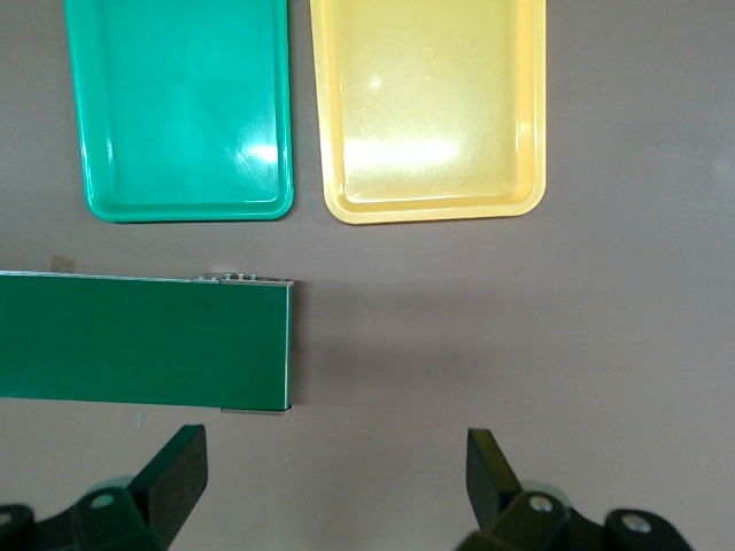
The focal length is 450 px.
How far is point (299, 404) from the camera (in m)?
0.594
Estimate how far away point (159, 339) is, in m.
0.512
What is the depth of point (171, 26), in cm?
52.7
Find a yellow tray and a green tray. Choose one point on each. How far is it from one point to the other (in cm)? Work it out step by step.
Yellow tray: pixel (432, 85), depth: about 53.5 cm
Green tray: pixel (182, 79), depth: about 53.6 cm
Difference across the image: about 30.4 cm
Depth difference = 53.6 - 53.5 = 0.1 cm
Distance = sqrt(difference across the image^2 + depth difference^2) = sqrt(30.4^2 + 0.1^2) = 30.4 cm
